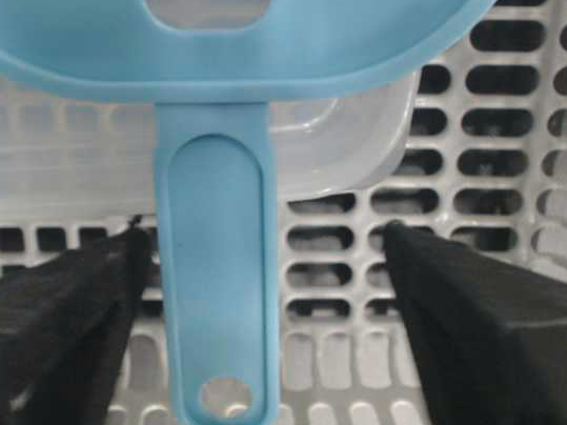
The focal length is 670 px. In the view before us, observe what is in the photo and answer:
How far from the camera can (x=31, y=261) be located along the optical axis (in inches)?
9.00

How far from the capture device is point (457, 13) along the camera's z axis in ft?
0.385

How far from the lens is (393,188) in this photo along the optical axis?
0.231m

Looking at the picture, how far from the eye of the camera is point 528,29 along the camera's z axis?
209 mm

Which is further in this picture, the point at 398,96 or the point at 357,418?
the point at 357,418

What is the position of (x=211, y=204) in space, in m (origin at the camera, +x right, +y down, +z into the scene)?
(-0.015, -0.002, 0.137)

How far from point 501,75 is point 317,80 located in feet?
0.366

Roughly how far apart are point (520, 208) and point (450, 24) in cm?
12.5

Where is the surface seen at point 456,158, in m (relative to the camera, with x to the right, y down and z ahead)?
(0.056, -0.018, 0.217)

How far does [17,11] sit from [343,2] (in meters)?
0.061

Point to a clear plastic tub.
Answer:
(316, 153)

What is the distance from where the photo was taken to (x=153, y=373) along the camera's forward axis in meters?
0.239

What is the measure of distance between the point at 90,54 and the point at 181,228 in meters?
0.039

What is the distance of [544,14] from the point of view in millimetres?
203

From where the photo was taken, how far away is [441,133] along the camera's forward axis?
8.47 inches

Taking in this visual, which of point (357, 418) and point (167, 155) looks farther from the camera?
point (357, 418)

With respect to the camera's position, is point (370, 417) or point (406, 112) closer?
point (406, 112)

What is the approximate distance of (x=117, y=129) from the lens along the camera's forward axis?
0.455 ft
